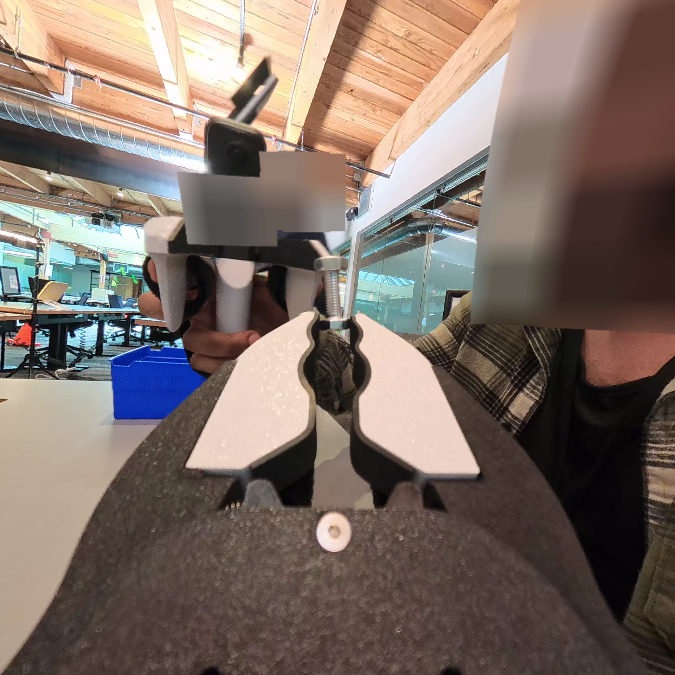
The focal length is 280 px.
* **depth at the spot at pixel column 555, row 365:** 0.302m
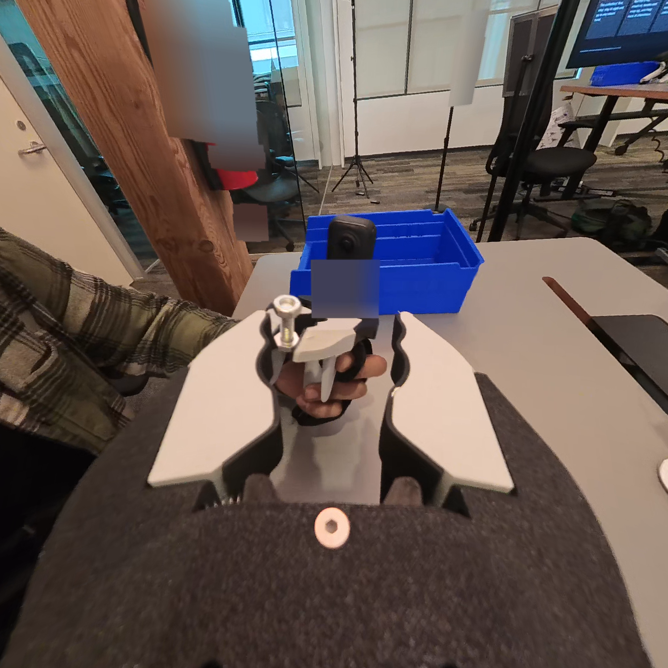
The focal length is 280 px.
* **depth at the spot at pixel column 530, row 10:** 3.478m
